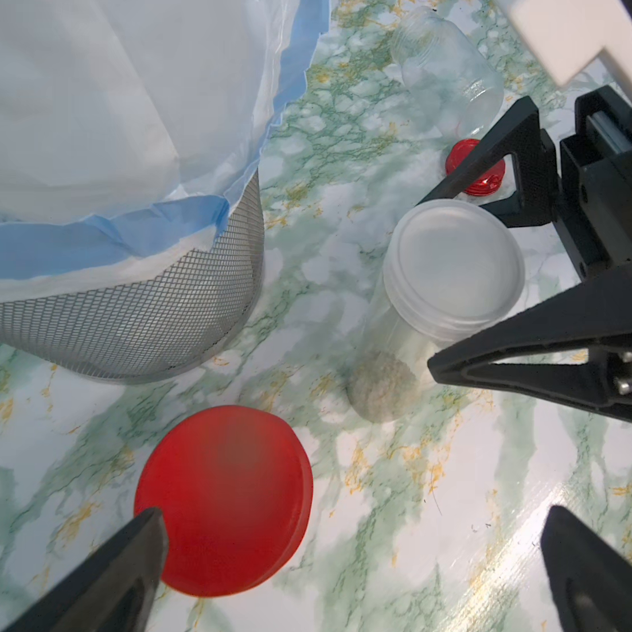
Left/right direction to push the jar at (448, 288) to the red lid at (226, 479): left.
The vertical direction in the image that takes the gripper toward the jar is up.
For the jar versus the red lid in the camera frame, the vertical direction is up.
